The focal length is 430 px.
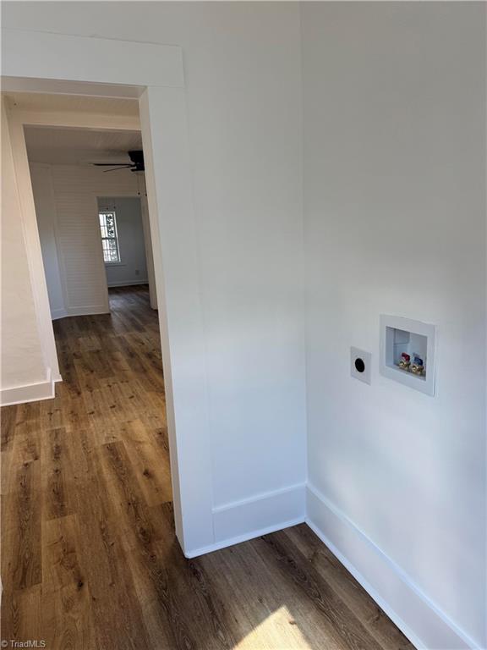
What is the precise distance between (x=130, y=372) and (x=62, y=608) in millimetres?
3013

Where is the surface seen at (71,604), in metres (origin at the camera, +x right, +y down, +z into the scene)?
(-0.69, 1.12, 1.70)

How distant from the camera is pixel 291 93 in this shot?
175 centimetres

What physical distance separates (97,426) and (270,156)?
2.50 m

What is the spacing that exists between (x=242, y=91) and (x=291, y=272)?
2.45ft

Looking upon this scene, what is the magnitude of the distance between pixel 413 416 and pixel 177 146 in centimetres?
126

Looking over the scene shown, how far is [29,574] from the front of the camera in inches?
73.6

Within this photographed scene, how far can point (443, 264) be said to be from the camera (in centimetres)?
120

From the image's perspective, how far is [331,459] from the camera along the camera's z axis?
190cm

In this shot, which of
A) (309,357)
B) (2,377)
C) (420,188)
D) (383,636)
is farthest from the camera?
(2,377)

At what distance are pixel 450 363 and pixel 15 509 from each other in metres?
2.33

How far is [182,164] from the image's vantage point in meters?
1.60

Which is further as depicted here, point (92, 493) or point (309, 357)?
point (92, 493)

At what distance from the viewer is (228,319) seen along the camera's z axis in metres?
1.81

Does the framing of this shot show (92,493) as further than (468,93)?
Yes

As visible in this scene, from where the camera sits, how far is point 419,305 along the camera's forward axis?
4.28 feet

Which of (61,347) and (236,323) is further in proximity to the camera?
(61,347)

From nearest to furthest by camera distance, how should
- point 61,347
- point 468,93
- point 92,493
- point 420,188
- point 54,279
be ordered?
point 468,93 → point 420,188 → point 92,493 → point 61,347 → point 54,279

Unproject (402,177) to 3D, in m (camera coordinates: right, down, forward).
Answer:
(0.49, -0.46, 1.31)

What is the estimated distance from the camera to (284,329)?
1.93m

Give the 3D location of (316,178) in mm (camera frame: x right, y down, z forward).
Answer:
(299, -600, 1741)

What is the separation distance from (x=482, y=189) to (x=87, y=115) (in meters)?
3.77

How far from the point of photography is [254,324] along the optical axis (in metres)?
1.87
